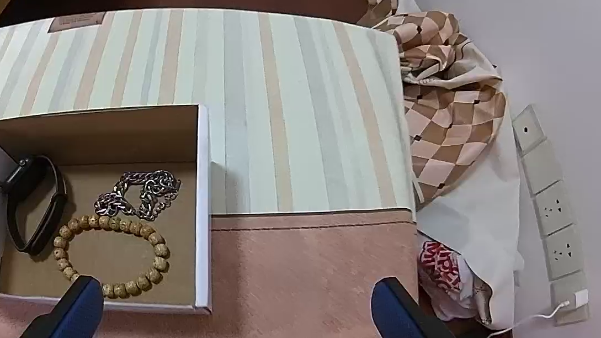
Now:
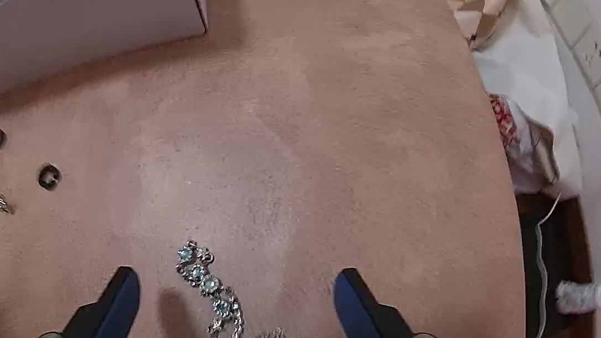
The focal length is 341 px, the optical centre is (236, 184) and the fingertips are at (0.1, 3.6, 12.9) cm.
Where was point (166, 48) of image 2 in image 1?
[176, 322]
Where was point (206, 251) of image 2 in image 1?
out of view
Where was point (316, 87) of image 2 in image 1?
out of view
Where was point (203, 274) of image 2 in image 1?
out of view
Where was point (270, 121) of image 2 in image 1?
out of view
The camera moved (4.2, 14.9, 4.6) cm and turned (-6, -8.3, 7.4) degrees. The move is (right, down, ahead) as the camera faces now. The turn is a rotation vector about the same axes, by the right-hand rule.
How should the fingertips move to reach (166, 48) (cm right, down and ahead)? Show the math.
Same point in image 1: (176, 322)
Lens distortion: too large to triangulate
Estimated depth ≈ 18.0 cm
Right of the camera ≈ -3.9 cm
Down from the camera ≈ -7.7 cm
From the fingertips = (right, down, depth) - fingertips = (-3.9, -7.7, 18.0) - (0.1, 3.6, 12.9) = (-4.0, -11.3, 5.1) cm
Between the fingers? no
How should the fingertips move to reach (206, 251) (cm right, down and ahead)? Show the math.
Same point in image 1: out of view, so can't triangulate
Estimated depth ≈ 14.0 cm
Right of the camera = (x - centre x) × depth / focal length = (206 - 236) × 14.0 / 341 = -1.2 cm
Down from the camera = (y - centre y) × depth / focal length = (251 - 184) × 14.0 / 341 = 2.8 cm
From the fingertips = (right, down, depth) - fingertips = (-1.2, 2.8, 14.0) - (0.1, 3.6, 12.9) = (-1.3, -0.8, 1.1) cm
Between the fingers? maybe
